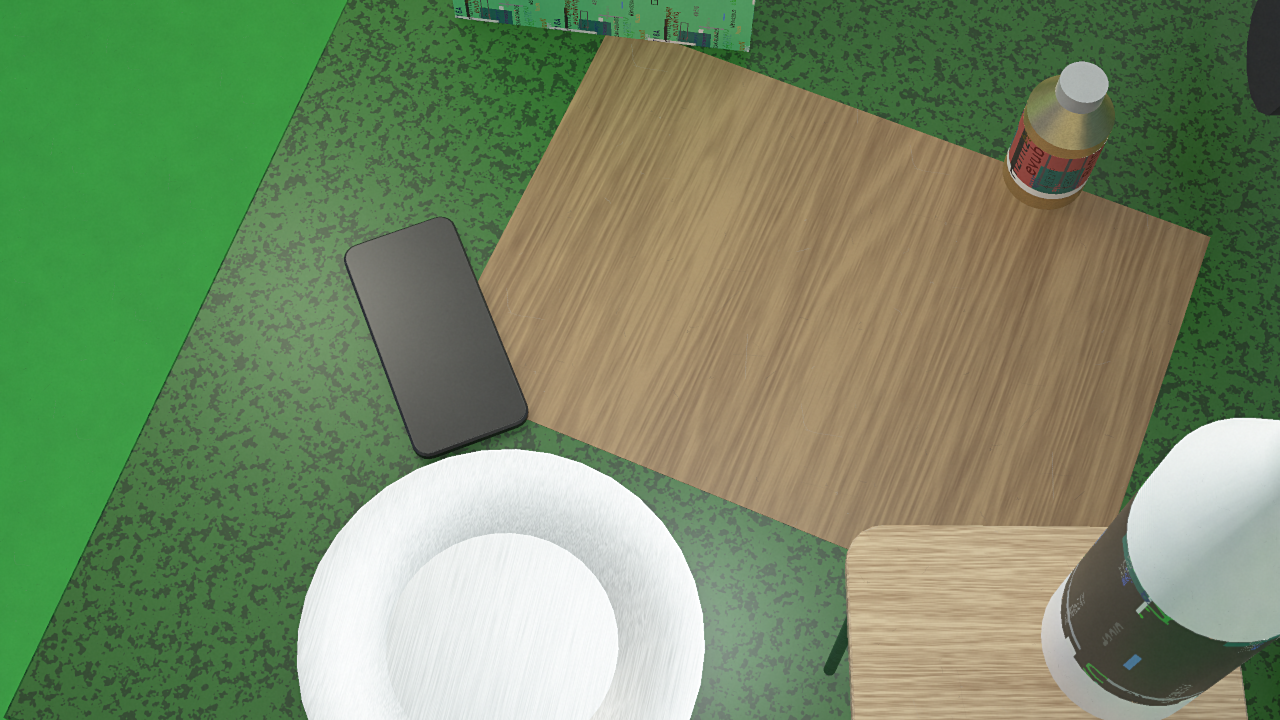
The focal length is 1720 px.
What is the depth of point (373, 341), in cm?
111.0
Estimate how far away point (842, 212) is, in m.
1.157
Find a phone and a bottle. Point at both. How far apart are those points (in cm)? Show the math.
Phone: at (435, 337), depth ≈ 111.0 cm
Bottle: at (1059, 137), depth ≈ 108.4 cm
Offset across the image ≈ 41.6 cm
Depth offset = 111.0 - 108.4 = 2.6 cm
Total distance = √(offset across the image² + depth offset²) = √(41.6² + 2.6²) = 41.7 cm
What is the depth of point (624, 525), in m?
1.057
